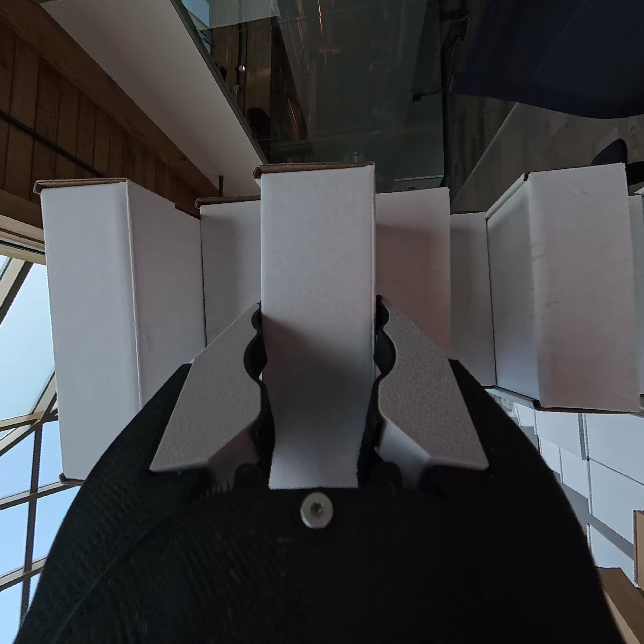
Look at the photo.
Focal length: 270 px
Q: Could you check which is nearer to the camera, point column 433, row 454 or the similar white box located at column 317, row 244?
A: point column 433, row 454
Q: How far into the scene is point column 68, row 391, counting from the camera? Measure in millimeters.
A: 136 millimetres
Q: Given 1800 millimetres, is point column 186, row 157 nearer the camera than that? Yes or no?
A: no
